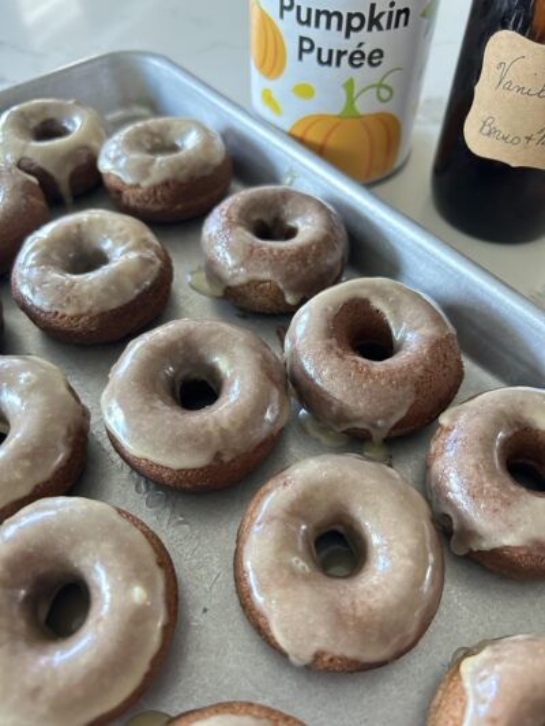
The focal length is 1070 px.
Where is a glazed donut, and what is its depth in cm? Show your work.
Location: (352, 598)
Edge pixels: (305, 459), (374, 666)
Span in the image = √((374 − 305)² + (666 − 459)²) = 218 px
True span ≈ 7.8 cm
Distance from the camera = focal length × true span / span in the image = 1070 × 7.8 / 218 = 38.3 cm
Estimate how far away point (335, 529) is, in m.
0.405
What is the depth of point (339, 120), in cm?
48.5
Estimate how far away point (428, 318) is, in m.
0.438
